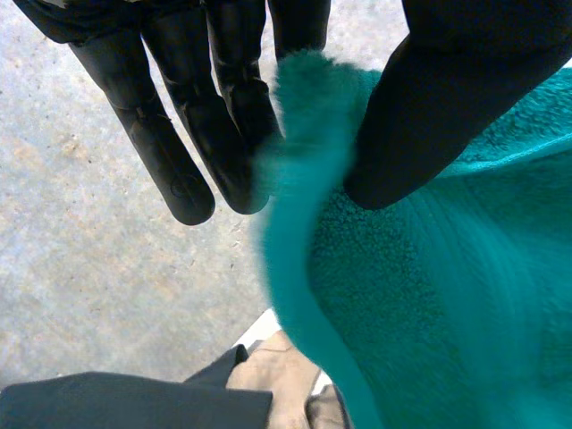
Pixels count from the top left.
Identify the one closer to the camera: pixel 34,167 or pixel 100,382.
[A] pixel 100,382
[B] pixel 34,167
[A] pixel 100,382

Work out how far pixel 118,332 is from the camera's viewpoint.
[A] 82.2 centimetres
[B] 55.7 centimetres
[B] 55.7 centimetres

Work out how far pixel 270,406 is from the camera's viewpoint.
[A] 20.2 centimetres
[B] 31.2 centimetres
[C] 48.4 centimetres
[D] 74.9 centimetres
[B] 31.2 centimetres

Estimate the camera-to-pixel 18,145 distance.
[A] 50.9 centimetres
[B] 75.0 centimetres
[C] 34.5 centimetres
[A] 50.9 centimetres

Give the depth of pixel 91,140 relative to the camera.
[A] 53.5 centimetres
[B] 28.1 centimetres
[A] 53.5 centimetres

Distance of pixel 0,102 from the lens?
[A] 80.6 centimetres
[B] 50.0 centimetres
[B] 50.0 centimetres

